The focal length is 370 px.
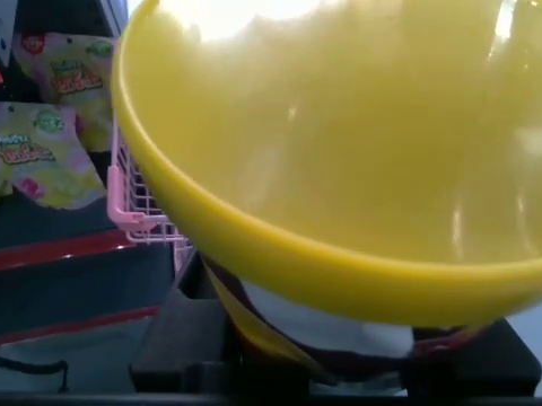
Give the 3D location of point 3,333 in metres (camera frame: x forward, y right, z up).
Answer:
(0.933, -0.660, -0.323)

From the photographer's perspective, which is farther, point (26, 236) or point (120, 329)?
point (120, 329)

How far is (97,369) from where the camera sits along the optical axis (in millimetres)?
975

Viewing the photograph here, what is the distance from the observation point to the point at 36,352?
977 millimetres

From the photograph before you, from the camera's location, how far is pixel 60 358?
97.8 centimetres

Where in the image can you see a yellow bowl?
[375,169]

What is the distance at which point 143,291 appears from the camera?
3.265ft

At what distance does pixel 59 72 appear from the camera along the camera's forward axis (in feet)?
1.99

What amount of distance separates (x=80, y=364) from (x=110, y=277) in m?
0.23

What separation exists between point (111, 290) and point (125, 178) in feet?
2.06

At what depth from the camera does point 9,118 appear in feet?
1.74

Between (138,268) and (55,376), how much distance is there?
0.33m

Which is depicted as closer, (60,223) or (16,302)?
(60,223)

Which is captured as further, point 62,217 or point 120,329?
point 120,329

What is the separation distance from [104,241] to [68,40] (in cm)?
33.4

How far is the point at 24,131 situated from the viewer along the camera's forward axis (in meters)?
0.53

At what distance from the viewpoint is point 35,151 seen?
0.56m

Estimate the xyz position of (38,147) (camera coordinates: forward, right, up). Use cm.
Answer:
(54.7, -33.7, 8.1)
